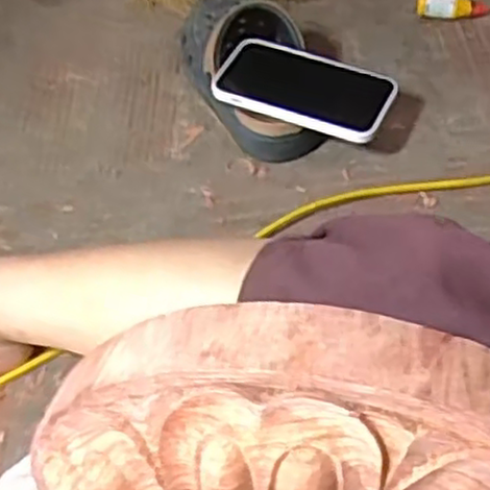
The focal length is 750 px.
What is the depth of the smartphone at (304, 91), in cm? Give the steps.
Edge pixels: (222, 65), (386, 116)
Actual size across the view ~ 14.5 cm
Size in the image = sqrt((386 - 222)**2 + (116 - 65)**2) = 172 px
Depth = focal length * actual size / size in the image = 750 * 14.5 / 172 = 63.2 cm
